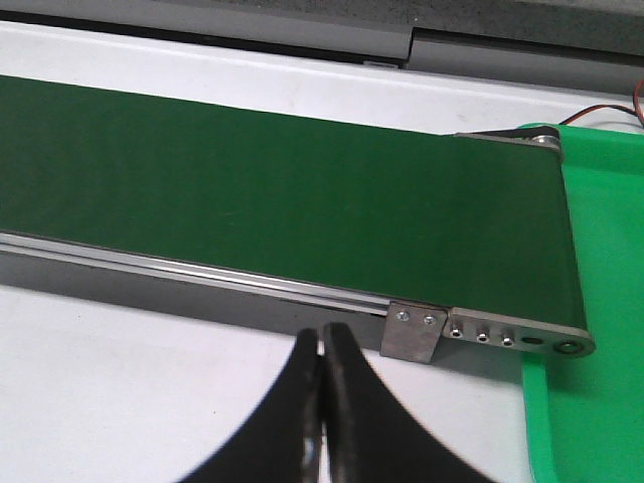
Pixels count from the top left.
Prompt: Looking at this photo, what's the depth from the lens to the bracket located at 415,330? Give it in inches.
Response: The range from the camera to the bracket located at 415,330 is 11.9 inches.

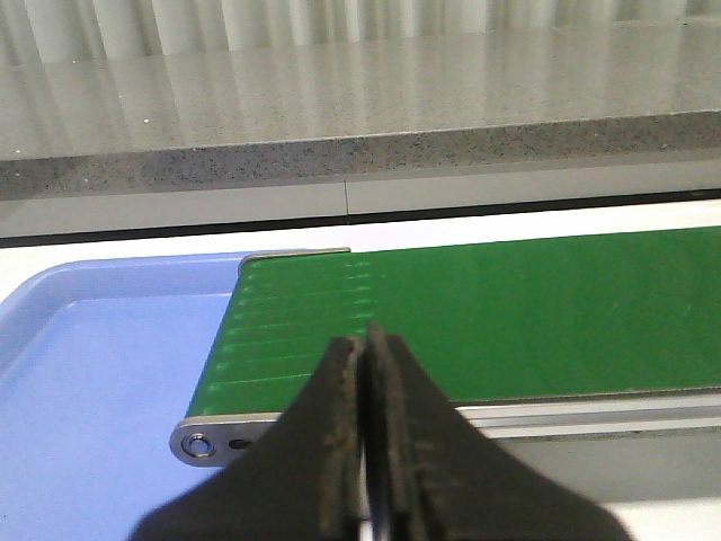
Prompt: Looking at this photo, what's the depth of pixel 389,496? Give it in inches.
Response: The range from the camera to pixel 389,496 is 3.0 inches.

